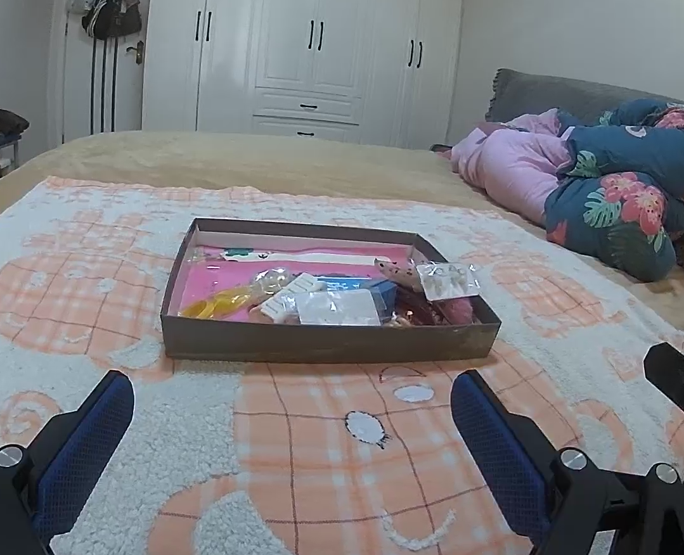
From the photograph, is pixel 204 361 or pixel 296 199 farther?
pixel 296 199

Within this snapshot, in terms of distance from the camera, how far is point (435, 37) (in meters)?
2.615

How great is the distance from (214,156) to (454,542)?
1.100 metres

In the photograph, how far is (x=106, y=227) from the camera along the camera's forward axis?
1.549 feet

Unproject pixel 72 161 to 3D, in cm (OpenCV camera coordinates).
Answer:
(-70.3, -30.9, 82.0)

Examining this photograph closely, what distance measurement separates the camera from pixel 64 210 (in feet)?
1.643

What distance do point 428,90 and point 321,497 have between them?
3.140 meters

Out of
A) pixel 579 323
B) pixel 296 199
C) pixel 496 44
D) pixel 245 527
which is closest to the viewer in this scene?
pixel 245 527

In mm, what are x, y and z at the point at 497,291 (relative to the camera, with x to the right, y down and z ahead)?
(207, 18, 489)

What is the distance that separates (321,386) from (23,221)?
50.3 centimetres

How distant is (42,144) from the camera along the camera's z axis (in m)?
2.410

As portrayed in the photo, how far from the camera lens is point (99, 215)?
1.665 ft

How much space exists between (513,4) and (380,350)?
283.0 cm

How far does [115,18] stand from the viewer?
2190mm

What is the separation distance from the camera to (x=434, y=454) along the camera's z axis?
0.773 ft

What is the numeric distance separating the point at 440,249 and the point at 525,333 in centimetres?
21.6

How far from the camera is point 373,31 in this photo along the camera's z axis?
97.86 inches

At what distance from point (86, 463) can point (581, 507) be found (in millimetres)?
105

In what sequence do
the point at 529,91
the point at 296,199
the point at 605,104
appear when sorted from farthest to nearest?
the point at 529,91
the point at 605,104
the point at 296,199

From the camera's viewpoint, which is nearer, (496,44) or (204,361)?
(204,361)

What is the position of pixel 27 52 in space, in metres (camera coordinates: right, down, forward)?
(-2.257, -1.693, 1.812)

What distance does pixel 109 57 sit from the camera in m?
2.381

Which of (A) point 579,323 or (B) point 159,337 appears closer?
(B) point 159,337
